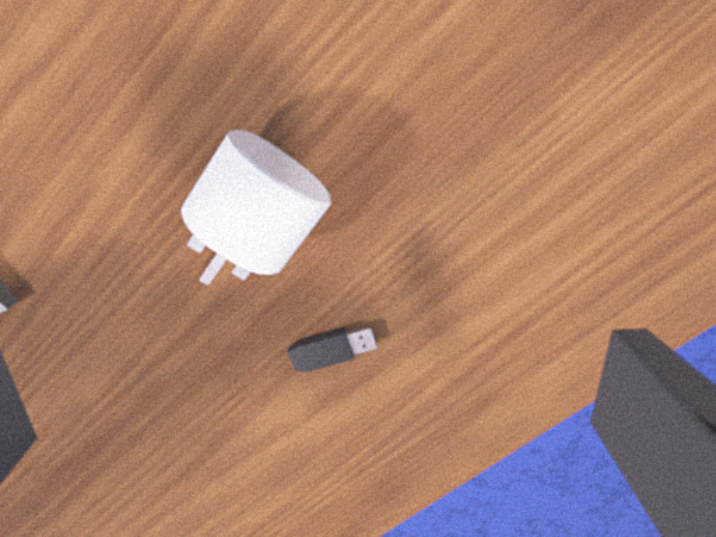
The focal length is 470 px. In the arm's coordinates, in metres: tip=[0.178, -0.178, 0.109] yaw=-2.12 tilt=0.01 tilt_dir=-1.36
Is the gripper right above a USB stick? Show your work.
USB stick: at (330, 347)
Spot straight below the gripper: (333, 193)
Gap right in the image: about -0.005 m
Gap up in the image: about -0.074 m
Image right, in the arm's axes = (cos(yaw), sin(yaw)) = (cos(-2.12), sin(-2.12)) = (-0.522, -0.853)
Image up, in the arm's axes = (-sin(yaw), cos(yaw)) = (0.853, -0.522)
Move = gap right * image right + gap up * image up = -0.005 * (-0.522, -0.853) + (-0.074) * (0.853, -0.522) = (-0.061, 0.043) m
Target = tip + move = (0.178, -0.178) + (-0.061, 0.043) = (0.117, -0.135) m
Distance to move = sqrt((-0.061)^2 + 0.043^2) = 0.075 m
Lined up (within 0.02 m)? 0.075 >= 0.02, so no
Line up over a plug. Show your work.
Plug: at (252, 206)
Spot straight below the gripper: (333, 193)
Gap right in the image: about -0.027 m
Gap up in the image: about 0.007 m (as if seen from straight overhead; perspective puts the point's pixel below the landing spot)
Image right, in the arm's axes = (cos(yaw), sin(yaw)) = (cos(-2.12), sin(-2.12)) = (-0.522, -0.853)
Image up, in the arm's axes = (-sin(yaw), cos(yaw)) = (0.853, -0.522)
Move = gap right * image right + gap up * image up = -0.027 * (-0.522, -0.853) + 0.007 * (0.853, -0.522) = (0.020, 0.019) m
Target = tip + move = (0.178, -0.178) + (0.020, 0.019) = (0.198, -0.159) m
Distance to move = sqrt(0.020^2 + 0.019^2) = 0.028 m
Lined up before moving (within 0.02 m)? 0.028 >= 0.02, so no
